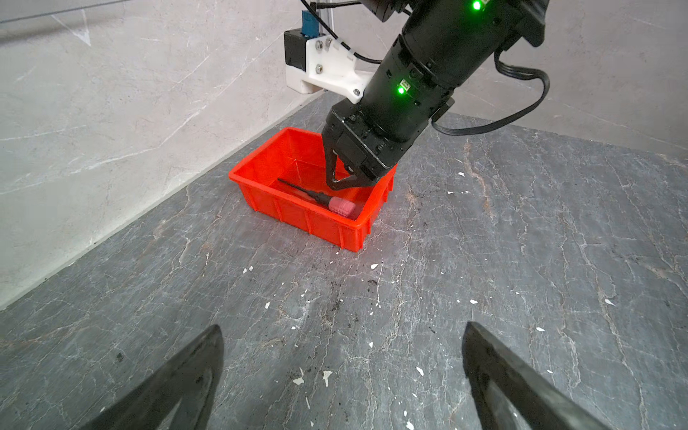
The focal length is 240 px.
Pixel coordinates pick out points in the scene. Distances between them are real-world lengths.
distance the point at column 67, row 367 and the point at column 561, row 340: Approx. 46.7 centimeters
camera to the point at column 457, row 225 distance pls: Approx. 31.5 centimeters
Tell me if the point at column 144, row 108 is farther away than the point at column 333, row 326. Yes
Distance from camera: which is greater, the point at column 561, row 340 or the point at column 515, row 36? The point at column 561, row 340
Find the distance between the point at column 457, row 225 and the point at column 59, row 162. Approx. 51.6 centimeters
